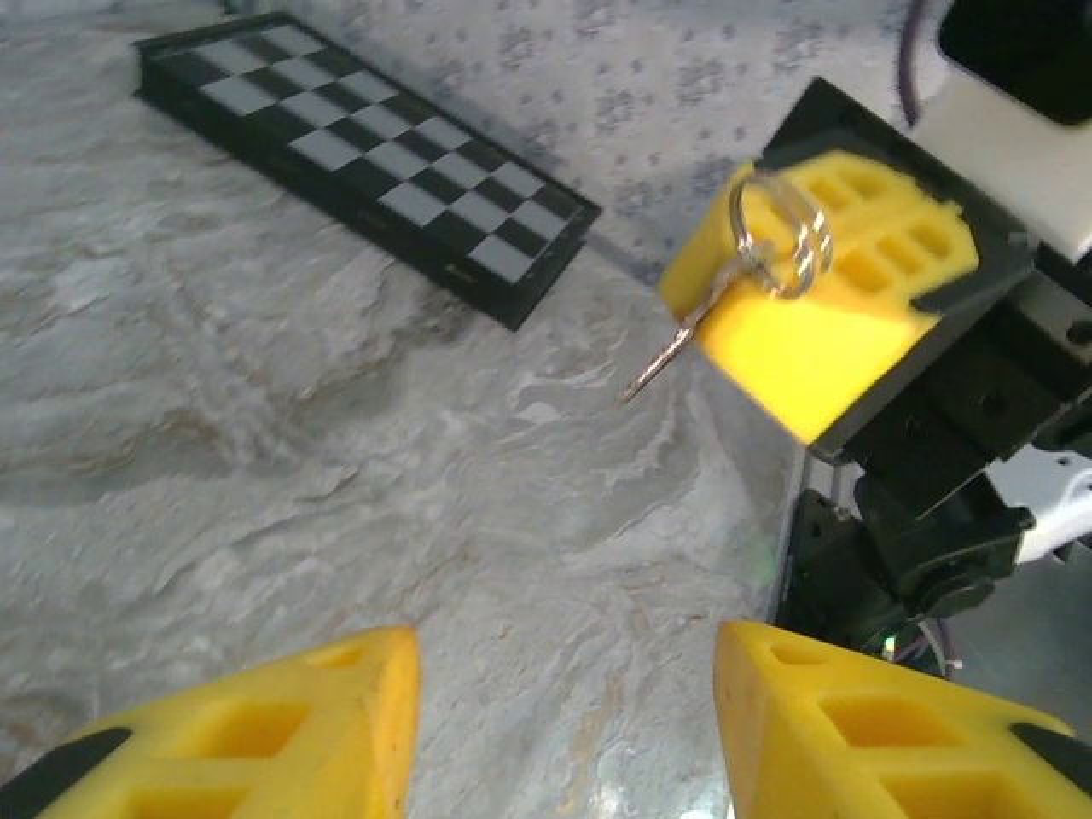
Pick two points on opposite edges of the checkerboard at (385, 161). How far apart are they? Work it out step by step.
Actual span ~ 35.0 cm
Edges: (182, 34), (561, 271)
Span in the image = sqrt((561 - 182)**2 + (271 - 34)**2) = 447 px
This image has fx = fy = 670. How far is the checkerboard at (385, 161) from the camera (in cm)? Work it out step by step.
Depth = focal length * actual span / span in the image = 670 * 35.0 / 447 = 52.5 cm
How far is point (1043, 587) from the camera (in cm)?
64.0
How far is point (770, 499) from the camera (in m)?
0.54
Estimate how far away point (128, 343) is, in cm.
37.8
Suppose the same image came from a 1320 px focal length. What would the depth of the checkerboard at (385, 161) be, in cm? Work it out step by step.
Depth = focal length * actual span / span in the image = 1320 * 35.0 / 447 = 103.4 cm
